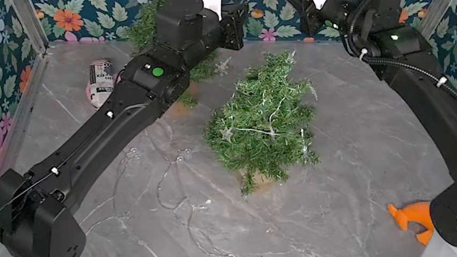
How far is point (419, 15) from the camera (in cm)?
119.2
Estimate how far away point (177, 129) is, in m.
1.035
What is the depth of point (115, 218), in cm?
88.5
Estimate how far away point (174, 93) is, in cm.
57.0
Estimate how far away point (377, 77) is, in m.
0.612
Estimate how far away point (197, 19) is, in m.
0.562
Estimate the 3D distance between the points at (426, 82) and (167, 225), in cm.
61.1
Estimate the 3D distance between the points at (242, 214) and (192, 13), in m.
0.537
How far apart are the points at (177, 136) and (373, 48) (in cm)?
57.9
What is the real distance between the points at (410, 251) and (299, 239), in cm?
23.7
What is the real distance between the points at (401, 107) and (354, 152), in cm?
20.9
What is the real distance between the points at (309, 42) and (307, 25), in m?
0.547
